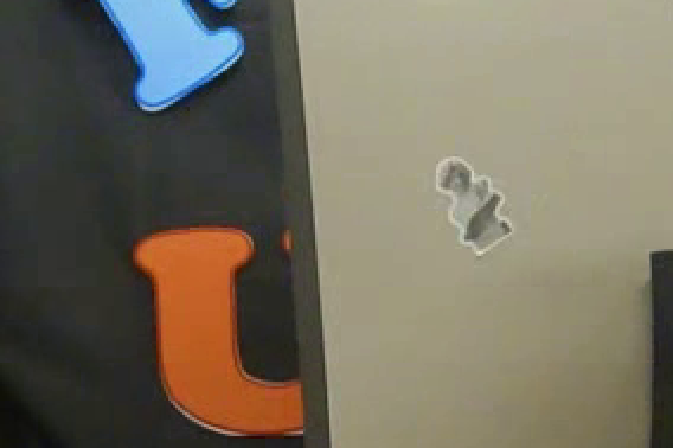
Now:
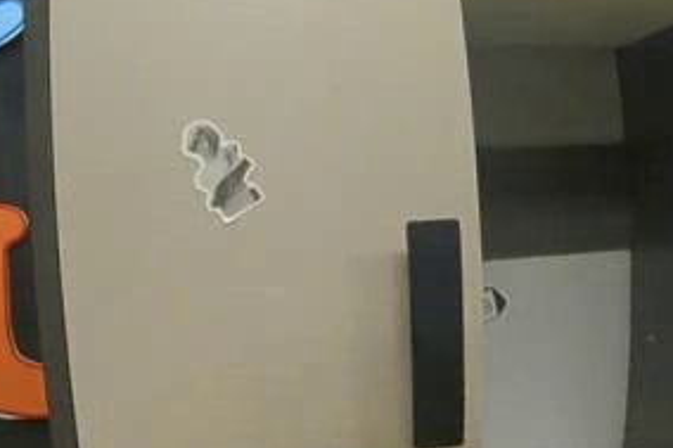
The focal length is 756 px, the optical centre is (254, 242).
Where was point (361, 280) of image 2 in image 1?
[606, 308]
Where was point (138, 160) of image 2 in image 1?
[393, 196]
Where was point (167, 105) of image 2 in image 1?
[417, 142]
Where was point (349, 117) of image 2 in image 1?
[591, 150]
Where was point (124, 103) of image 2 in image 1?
[379, 141]
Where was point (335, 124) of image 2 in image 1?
[578, 158]
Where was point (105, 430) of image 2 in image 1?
out of view
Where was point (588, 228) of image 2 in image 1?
out of view
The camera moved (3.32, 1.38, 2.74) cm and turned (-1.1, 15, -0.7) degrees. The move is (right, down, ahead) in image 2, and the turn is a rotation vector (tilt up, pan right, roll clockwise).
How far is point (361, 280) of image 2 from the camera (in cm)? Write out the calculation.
Match in image 1: (606, 308)
Lens distortion: too large to triangulate
Depth ≈ 44.6 cm
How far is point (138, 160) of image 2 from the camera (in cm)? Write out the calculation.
Match in image 1: (393, 196)
Lens distortion: too large to triangulate
Depth ≈ 43.7 cm
